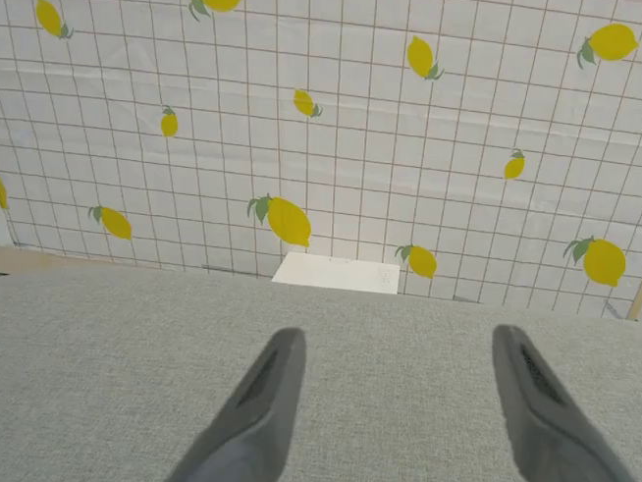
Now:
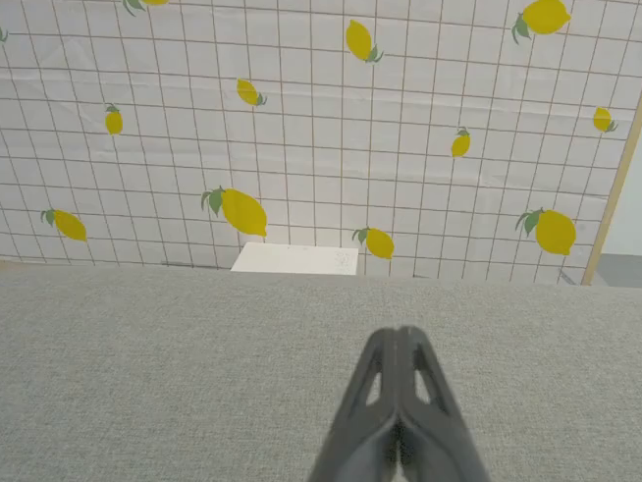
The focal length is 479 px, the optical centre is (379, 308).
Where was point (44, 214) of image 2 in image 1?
[92, 210]
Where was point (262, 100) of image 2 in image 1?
[318, 111]
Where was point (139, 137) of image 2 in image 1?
[193, 141]
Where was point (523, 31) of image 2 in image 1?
[589, 57]
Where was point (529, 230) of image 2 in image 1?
[577, 258]
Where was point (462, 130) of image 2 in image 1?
[517, 152]
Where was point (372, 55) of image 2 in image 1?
[432, 72]
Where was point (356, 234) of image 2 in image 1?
[400, 250]
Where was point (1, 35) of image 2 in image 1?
[66, 33]
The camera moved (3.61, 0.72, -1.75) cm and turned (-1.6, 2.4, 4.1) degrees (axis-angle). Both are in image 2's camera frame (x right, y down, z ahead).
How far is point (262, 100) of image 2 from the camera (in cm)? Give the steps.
Match in image 1: (318, 111)
Lens distortion: small
Without the rotation = (318, 111) rotated by (1.6, -2.4, -4.1) degrees = (282, 99)
Disparity in x = 282 - 262 = 20 px
Pixels from centre = 282 - 379 = -97 px
Depth = (focal length × move right - pixels from centre × move ahead) / disparity = (479 × 3.61 - (-97) × (-1.75)) / 20 = (1729.19 - 169.75) / 20 = 1559.44 / 20 = 78.0 cm
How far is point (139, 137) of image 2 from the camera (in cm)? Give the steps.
Match in image 1: (193, 141)
Lens distortion: small
Without the rotation = (193, 141) rotated by (1.6, -2.4, -4.1) degrees = (155, 138)
Disparity in x = 155 - 139 = 16 px
Pixels from centre = 155 - 379 = -224 px
Depth = (focal length × move right - pixels from centre × move ahead) / disparity = (479 × 3.61 - (-224) × (-1.75)) / 16 = (1729.19 - 392) / 16 = 1337.19 / 16 = 83.6 cm
